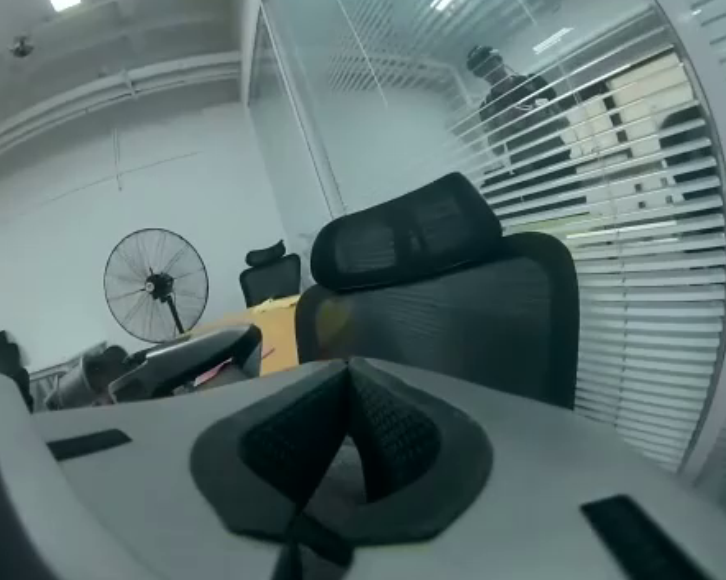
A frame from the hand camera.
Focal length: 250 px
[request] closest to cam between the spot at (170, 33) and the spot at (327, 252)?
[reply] spot at (327, 252)
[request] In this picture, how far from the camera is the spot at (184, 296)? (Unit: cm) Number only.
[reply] 149.2
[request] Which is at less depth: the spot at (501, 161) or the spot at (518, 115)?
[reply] spot at (518, 115)
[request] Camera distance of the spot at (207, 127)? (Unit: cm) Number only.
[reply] 177.3
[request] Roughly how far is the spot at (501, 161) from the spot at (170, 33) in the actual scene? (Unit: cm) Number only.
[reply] 307.2
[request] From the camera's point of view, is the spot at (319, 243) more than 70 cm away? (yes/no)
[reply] No
